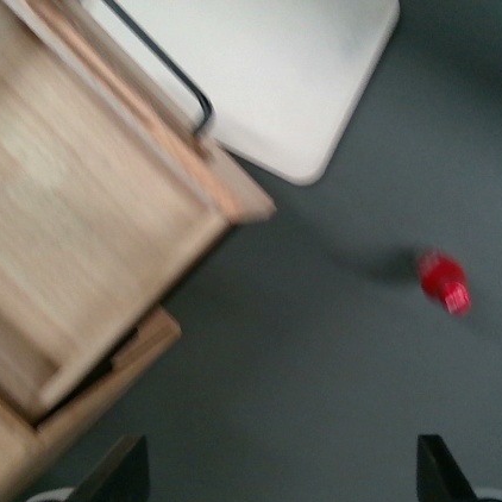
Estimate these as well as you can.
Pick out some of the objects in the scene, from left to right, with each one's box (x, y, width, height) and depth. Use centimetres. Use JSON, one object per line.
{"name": "white tray", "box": [83, 0, 316, 184], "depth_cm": 61.0}
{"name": "red bottle", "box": [416, 250, 55, 65], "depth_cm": 50.2}

